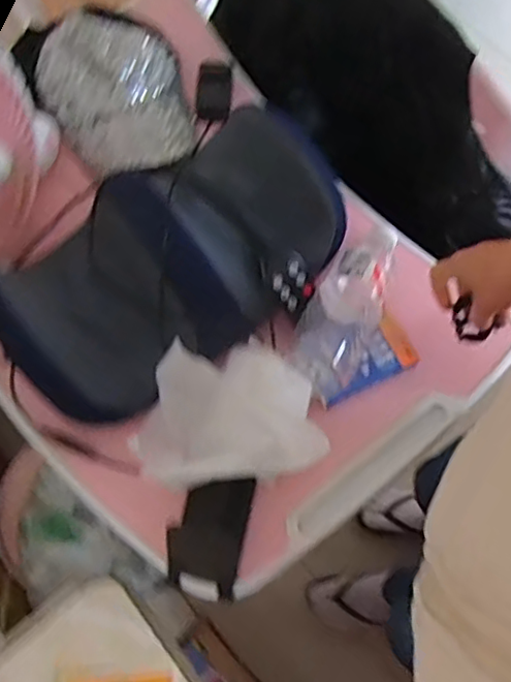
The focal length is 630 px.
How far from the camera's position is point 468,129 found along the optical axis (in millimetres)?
661

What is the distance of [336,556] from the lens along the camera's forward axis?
1.198 meters

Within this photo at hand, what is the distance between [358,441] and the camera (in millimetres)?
695

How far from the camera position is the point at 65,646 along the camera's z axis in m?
0.634

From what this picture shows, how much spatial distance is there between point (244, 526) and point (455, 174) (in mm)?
449

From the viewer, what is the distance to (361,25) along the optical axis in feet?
2.195

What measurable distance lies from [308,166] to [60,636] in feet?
1.710

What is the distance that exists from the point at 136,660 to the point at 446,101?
25.80 inches

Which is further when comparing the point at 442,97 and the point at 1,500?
the point at 1,500

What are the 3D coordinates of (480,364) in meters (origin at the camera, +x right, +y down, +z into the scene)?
(0.251, 0.026, 0.700)

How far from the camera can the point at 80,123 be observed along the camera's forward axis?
73.4cm

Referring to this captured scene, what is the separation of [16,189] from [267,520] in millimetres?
426

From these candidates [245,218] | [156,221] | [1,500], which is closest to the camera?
[156,221]

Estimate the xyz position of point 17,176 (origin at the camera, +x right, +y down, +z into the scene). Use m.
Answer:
(-0.248, -0.171, 0.655)

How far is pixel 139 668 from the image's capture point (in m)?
0.633

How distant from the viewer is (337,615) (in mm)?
1160

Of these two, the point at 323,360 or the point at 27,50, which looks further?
the point at 27,50

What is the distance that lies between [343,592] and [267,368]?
0.729 m

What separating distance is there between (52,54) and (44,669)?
65.5cm

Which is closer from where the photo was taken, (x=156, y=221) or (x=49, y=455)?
(x=156, y=221)

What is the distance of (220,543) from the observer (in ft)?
1.982

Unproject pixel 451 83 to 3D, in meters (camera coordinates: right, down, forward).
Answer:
(0.204, -0.268, 0.647)

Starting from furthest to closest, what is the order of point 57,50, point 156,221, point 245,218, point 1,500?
point 1,500 → point 57,50 → point 245,218 → point 156,221
